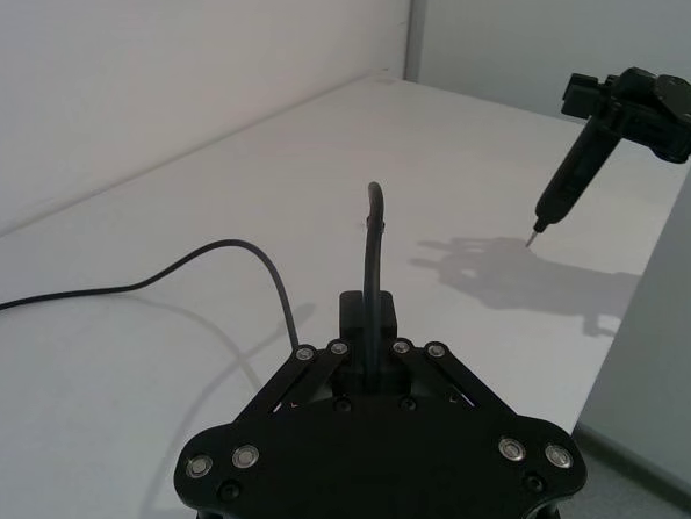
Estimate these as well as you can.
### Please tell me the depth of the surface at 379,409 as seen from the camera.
about 11.9 cm

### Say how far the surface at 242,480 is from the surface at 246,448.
about 0.8 cm

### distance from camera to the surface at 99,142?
about 50.1 cm

